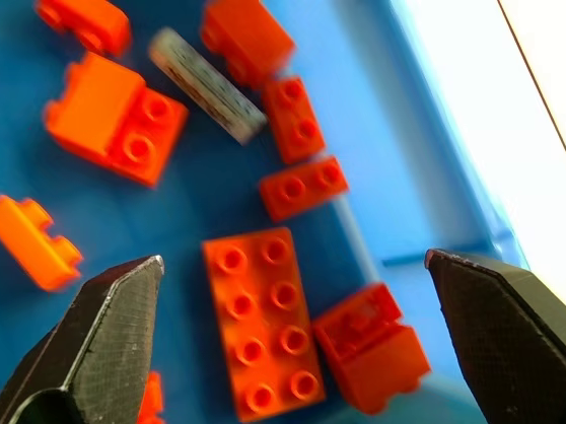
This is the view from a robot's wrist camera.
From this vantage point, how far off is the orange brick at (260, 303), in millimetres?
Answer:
136 millimetres
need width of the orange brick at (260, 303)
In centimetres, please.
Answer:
3.0 centimetres
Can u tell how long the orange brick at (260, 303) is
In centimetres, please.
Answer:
6.0 centimetres
